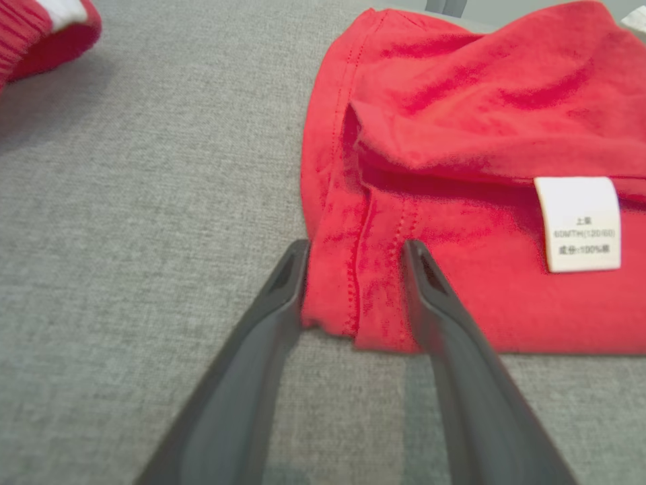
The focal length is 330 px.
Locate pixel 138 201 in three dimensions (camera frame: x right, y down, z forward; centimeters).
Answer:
(-5.9, -1.3, 10.8)

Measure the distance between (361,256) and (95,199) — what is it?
0.281 feet

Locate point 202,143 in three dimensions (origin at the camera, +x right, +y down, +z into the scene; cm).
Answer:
(-4.5, -3.7, 12.5)

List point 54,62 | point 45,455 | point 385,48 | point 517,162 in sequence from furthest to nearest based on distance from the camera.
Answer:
point 385,48, point 54,62, point 517,162, point 45,455

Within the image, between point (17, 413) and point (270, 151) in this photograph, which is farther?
point (270, 151)

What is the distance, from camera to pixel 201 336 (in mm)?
88

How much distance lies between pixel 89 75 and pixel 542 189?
0.185 meters

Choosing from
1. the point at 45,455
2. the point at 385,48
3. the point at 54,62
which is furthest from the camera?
the point at 385,48

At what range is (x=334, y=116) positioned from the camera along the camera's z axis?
0.440 feet

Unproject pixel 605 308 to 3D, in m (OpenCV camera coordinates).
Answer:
(0.091, 0.021, 0.098)

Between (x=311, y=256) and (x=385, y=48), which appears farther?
(x=385, y=48)

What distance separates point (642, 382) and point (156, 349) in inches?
5.53

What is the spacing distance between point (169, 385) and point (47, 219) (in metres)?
0.065

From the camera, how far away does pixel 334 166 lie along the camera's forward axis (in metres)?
0.117

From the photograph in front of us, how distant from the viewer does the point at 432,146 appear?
0.105 meters

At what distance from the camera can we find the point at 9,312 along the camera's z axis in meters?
0.087

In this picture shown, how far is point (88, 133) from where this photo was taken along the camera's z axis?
122 mm

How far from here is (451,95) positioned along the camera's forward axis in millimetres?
156

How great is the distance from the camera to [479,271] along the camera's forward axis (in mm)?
104

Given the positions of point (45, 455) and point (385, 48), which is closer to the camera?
point (45, 455)

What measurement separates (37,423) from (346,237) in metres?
0.089

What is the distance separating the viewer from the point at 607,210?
3.97 inches

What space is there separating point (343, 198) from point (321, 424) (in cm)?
6.7
